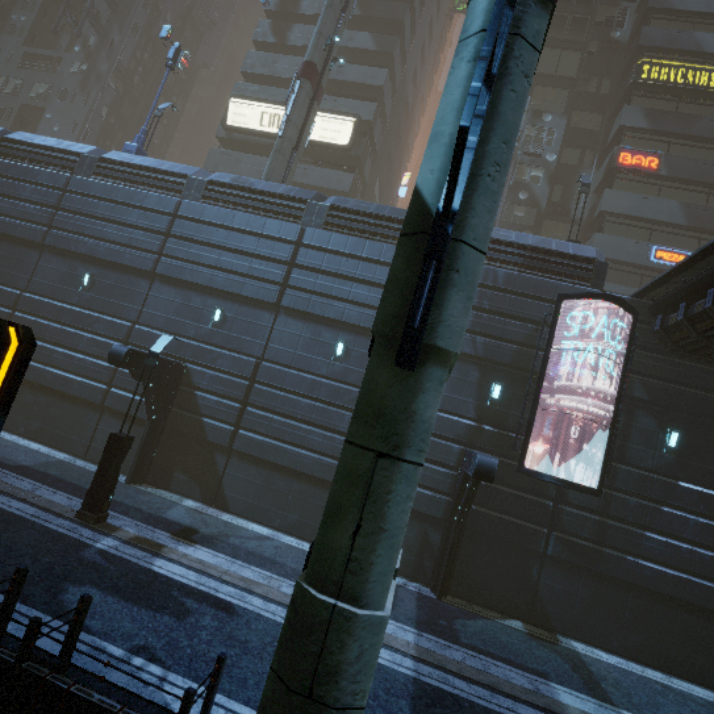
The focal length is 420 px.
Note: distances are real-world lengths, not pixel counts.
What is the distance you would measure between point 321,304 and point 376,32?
30.1 m

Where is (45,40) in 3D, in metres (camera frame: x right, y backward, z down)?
(-32.07, -43.63, -32.69)

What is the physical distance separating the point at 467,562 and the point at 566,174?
2717 cm

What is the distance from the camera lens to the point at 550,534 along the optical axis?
47.3 feet

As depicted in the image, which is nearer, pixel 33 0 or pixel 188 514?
pixel 188 514

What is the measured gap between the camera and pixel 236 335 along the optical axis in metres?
17.6

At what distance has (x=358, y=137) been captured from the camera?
31.3m

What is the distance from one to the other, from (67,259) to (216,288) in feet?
25.2

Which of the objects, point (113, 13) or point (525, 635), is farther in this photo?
point (113, 13)

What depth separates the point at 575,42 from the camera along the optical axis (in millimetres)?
29373

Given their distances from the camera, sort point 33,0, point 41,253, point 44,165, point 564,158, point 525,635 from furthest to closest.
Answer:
point 33,0 → point 564,158 → point 44,165 → point 41,253 → point 525,635

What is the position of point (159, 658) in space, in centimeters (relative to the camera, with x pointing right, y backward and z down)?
(-343, -744, 524)

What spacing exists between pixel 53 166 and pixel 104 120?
25.7 metres

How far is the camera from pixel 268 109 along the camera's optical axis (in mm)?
32051

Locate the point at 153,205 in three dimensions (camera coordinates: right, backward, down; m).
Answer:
(-9.18, -19.09, -6.84)

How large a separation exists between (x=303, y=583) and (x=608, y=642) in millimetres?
15403

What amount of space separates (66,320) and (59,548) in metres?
12.1

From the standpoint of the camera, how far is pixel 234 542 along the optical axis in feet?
44.6

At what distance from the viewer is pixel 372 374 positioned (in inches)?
137

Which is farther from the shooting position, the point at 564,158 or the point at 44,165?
the point at 564,158

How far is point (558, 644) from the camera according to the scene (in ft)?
42.6

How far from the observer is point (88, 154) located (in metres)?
21.0

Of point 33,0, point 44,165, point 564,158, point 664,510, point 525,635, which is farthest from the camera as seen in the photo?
point 33,0
